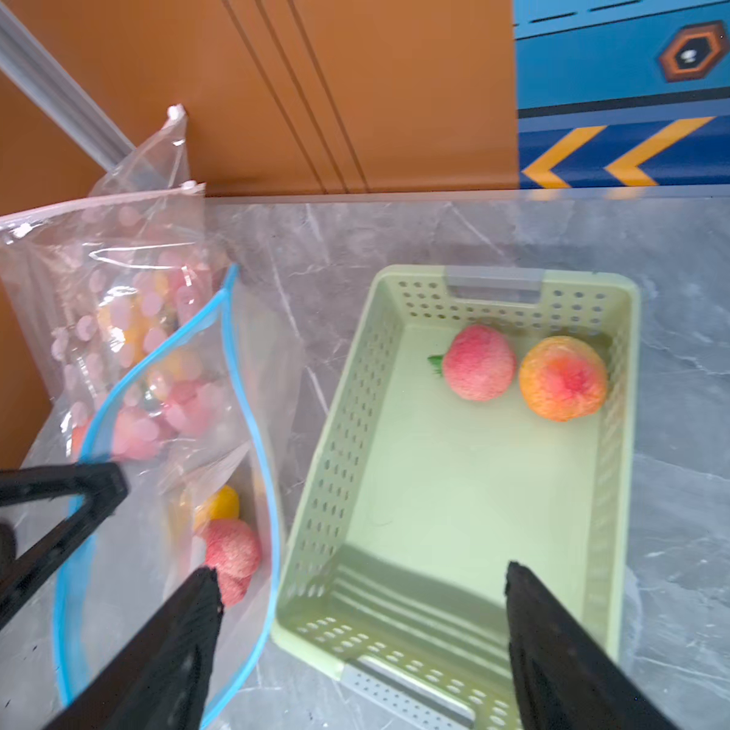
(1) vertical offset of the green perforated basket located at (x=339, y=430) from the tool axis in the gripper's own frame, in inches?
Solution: Down 4.7 in.
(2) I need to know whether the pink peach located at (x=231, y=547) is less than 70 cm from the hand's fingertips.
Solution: Yep.
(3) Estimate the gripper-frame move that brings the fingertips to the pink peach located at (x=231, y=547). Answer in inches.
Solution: Left 4.5 in, down 8.4 in and forward 7.4 in.
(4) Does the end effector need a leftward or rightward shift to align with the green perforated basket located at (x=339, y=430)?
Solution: Left.
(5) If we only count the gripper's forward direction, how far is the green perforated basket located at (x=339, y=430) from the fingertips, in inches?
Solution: 8.8 in.
